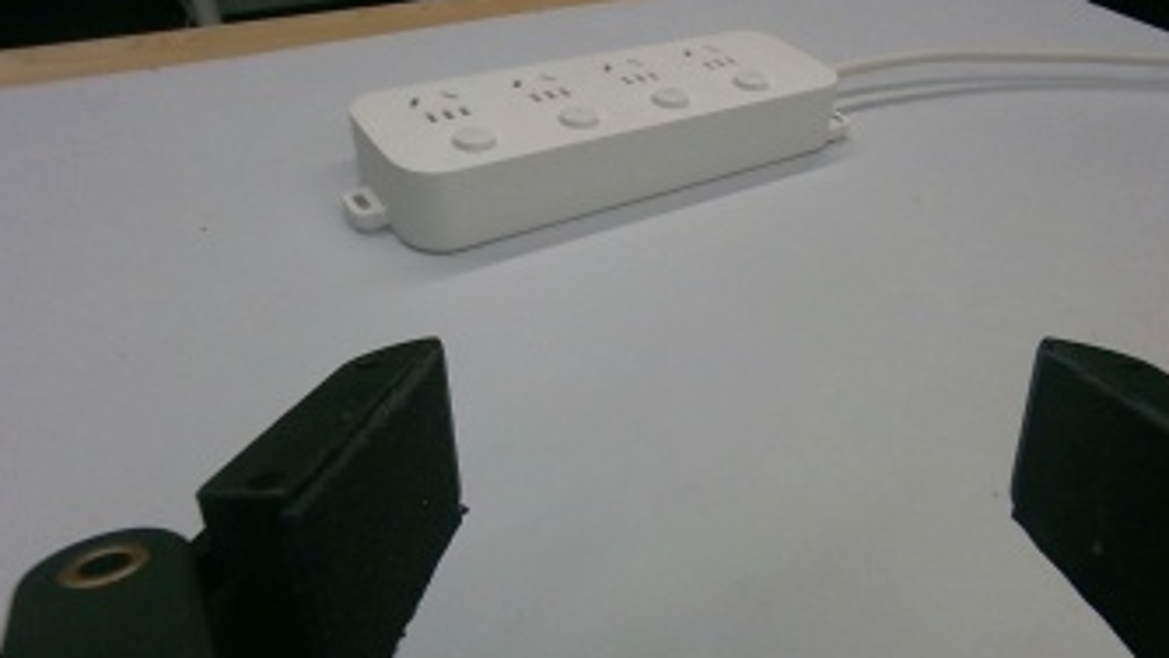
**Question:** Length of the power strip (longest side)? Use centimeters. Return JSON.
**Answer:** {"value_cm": 19.9}

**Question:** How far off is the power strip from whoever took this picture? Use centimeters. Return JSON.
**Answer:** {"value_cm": 26.0}

